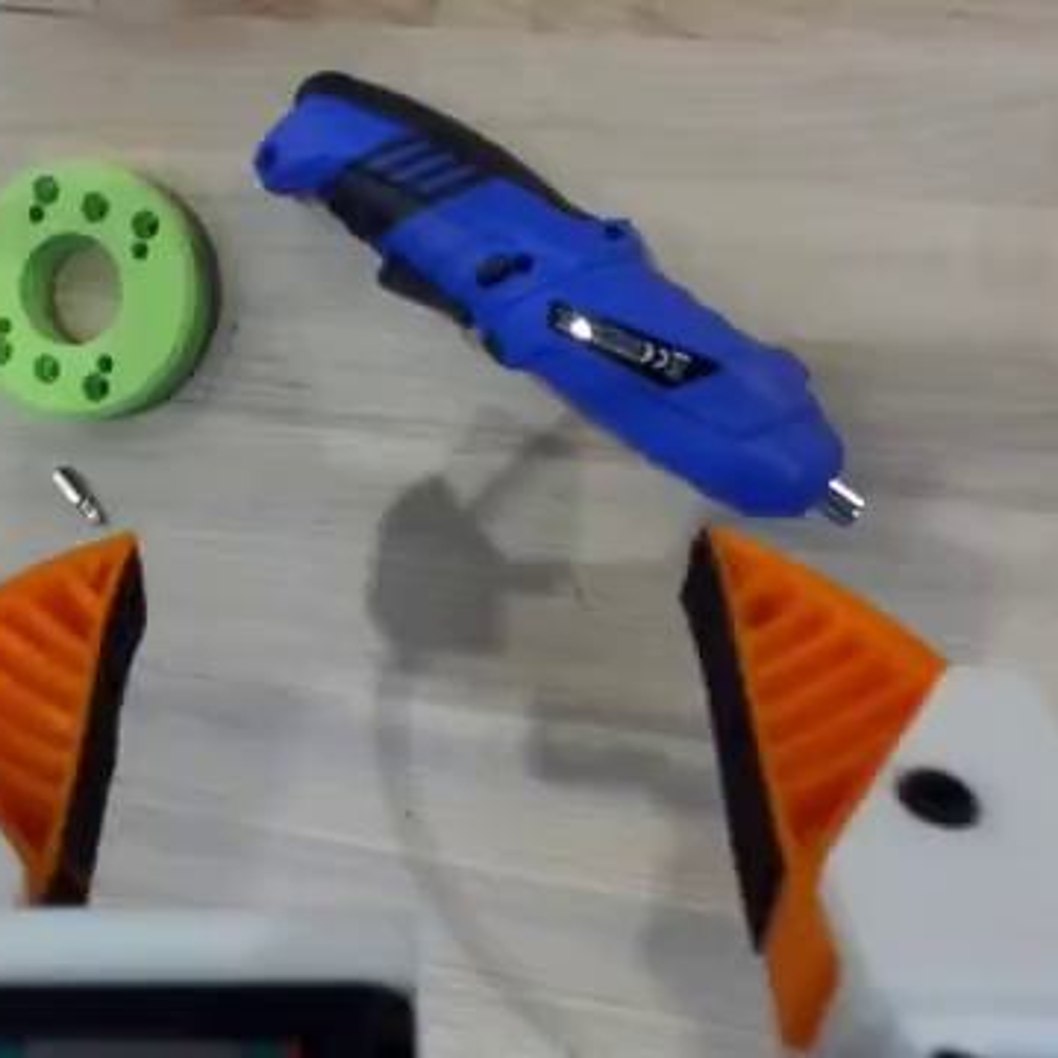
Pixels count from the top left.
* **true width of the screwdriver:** 5.4 cm
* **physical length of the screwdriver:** 19.7 cm
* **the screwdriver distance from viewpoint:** 31.2 cm
